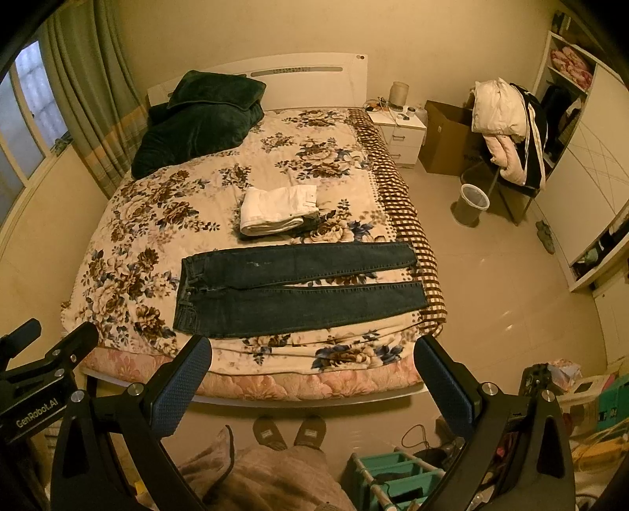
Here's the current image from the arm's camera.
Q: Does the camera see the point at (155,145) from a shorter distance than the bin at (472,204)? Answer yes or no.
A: Yes.
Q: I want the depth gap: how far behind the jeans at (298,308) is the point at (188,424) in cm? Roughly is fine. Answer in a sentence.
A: The gap is 14 cm.
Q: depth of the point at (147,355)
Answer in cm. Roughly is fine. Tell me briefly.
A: Maybe 69 cm.
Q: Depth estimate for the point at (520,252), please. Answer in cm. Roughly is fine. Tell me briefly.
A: Around 153 cm.
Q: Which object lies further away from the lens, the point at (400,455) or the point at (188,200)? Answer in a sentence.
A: The farther one is the point at (188,200).
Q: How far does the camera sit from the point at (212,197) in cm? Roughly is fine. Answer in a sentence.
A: It's 109 cm away.
